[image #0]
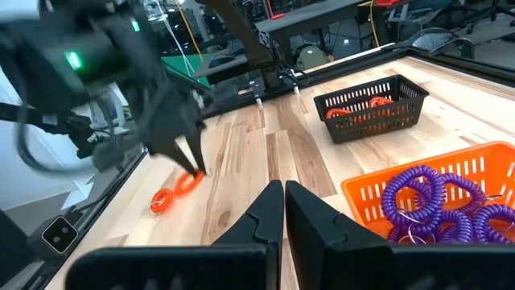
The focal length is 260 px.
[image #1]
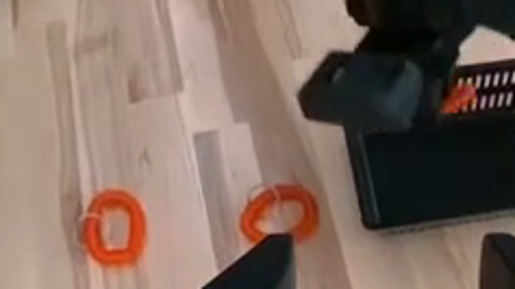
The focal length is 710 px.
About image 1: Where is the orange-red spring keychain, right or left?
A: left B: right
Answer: A: left
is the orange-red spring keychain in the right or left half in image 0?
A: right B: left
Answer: B: left
